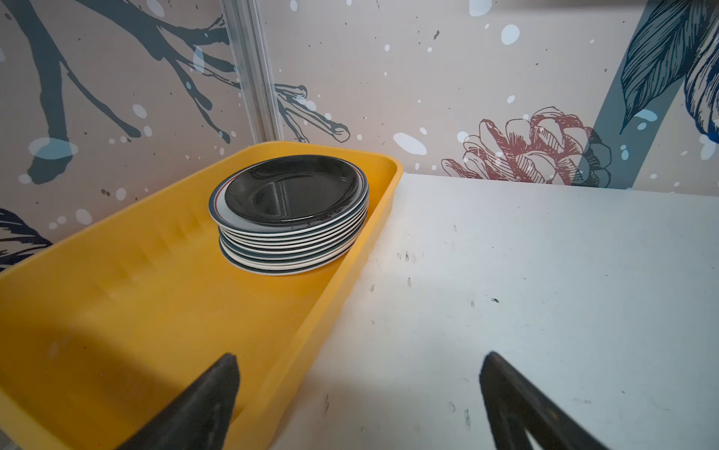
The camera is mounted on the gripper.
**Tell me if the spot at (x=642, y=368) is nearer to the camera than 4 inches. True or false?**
false

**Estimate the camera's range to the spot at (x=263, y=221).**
9.6 inches

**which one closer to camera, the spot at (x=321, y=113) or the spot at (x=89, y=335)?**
the spot at (x=89, y=335)

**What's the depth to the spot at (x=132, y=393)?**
7.4 inches

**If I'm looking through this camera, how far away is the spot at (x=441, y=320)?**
9.1 inches

